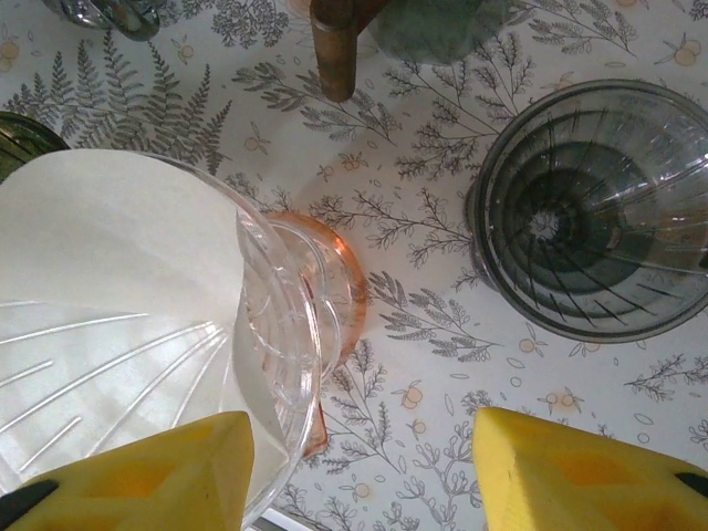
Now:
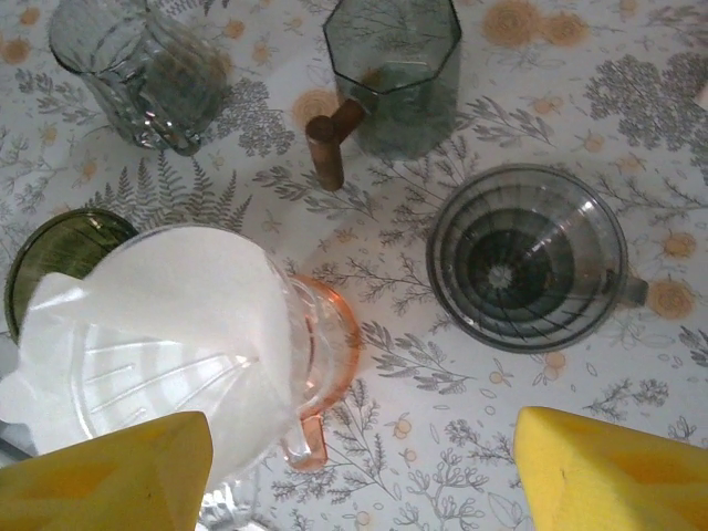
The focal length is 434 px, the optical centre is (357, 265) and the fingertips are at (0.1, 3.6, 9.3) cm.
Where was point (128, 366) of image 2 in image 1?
[50, 360]
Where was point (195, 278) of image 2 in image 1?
[147, 227]
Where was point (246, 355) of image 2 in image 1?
[218, 325]
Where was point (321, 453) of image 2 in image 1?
[320, 423]
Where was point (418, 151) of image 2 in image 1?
[454, 51]
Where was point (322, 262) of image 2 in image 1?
[322, 195]
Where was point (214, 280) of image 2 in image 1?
[172, 231]
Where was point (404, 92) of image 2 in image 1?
out of view
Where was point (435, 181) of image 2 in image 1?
[472, 96]
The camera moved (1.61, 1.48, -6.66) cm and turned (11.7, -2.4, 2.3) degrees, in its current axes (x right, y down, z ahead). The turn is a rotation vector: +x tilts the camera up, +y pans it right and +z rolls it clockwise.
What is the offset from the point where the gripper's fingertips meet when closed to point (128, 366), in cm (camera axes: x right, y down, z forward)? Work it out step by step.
In image 1: (50, 360)
Lens distortion: small
With the camera's turn undone = (50, 360) rotated by (-11.7, 2.4, -2.3) degrees = (62, 467)
Shift in y = 467 - 366 = 101 px
Pixels from centre = 467 - 265 = 202 px
Depth = (focal length * move down - pixels from centre * move ahead) / shift = (434 * 1.48 - 202 * (-6.66)) / 101 = (642.32 - (-1345.32)) / 101 = 1987.64 / 101 = 19.7 cm
Right of the camera: about -10.5 cm
Down from the camera: about 4.7 cm
Offset = (right, down, depth) - fingertips = (-10.5, 4.7, 19.7) - (0.1, 3.6, 9.3) = (-10.6, 1.1, 10.4) cm
Between the fingers? no
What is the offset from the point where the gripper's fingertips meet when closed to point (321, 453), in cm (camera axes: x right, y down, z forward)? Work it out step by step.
In image 1: (320, 423)
Lens distortion: small
With the camera's turn undone = (320, 423) rotated by (-11.7, 2.4, -2.3) degrees = (344, 534)
Shift in y = 534 - 453 = 81 px
Pixels from centre = 534 - 265 = 269 px
Depth = (focal length * move down - pixels from centre * move ahead) / shift = (434 * 1.48 - 269 * (-6.66)) / 81 = (642.32 - (-1791.54)) / 81 = 2433.86 / 81 = 30.0 cm
Right of the camera = (x - centre x) * depth / focal length = (321 - 357) * 30.0 / 434 = -2.5 cm
Down from the camera = (y - centre y) * depth / focal length = (453 - 265) * 30.0 / 434 = 13.0 cm
Offset = (right, down, depth) - fingertips = (-2.5, 13.0, 30.0) - (0.1, 3.6, 9.3) = (-2.6, 9.4, 20.7) cm
Between the fingers? no
